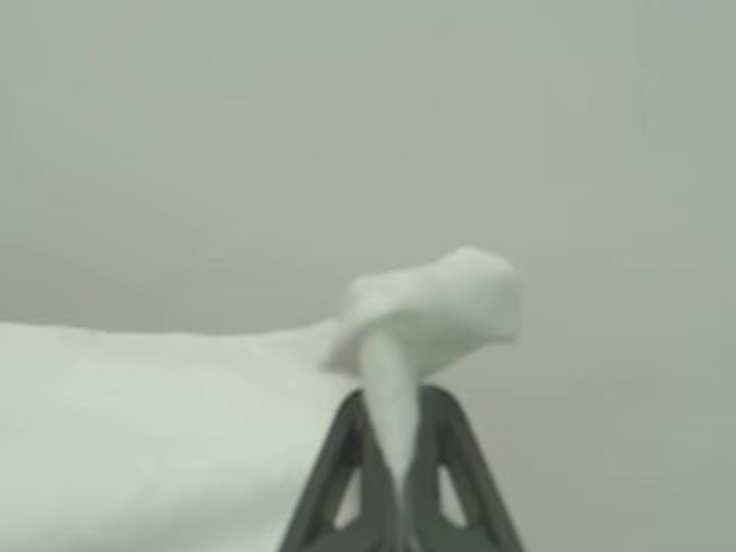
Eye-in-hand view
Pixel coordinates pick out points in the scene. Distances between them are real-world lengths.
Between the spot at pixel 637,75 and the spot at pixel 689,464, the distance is 23.9 centimeters.
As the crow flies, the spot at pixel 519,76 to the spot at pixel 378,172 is 9.3 centimeters.
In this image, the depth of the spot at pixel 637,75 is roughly 47.5 centimeters.
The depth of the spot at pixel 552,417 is 53.8 centimeters.
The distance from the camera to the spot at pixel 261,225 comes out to 52.5 centimeters.
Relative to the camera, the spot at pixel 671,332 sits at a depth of 51.3 centimeters.
